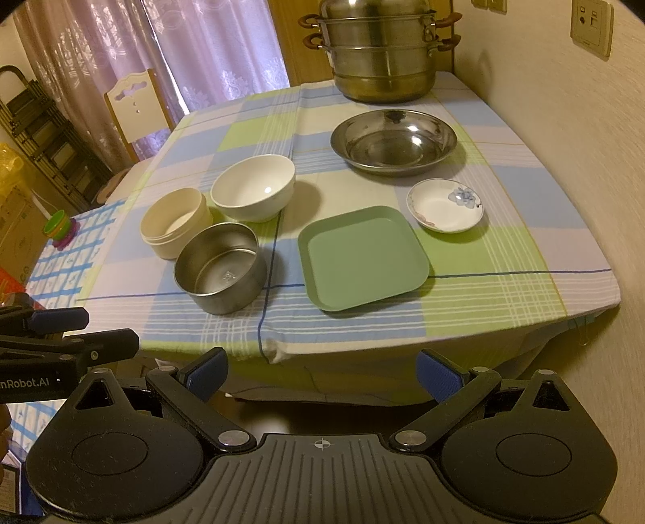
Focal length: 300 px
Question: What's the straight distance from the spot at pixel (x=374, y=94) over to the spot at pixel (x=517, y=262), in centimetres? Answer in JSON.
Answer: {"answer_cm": 49.6}

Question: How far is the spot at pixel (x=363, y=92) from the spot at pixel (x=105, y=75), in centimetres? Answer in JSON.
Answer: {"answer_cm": 185.6}

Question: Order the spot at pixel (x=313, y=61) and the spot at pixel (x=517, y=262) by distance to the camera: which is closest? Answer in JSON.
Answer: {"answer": "spot at pixel (x=517, y=262)"}

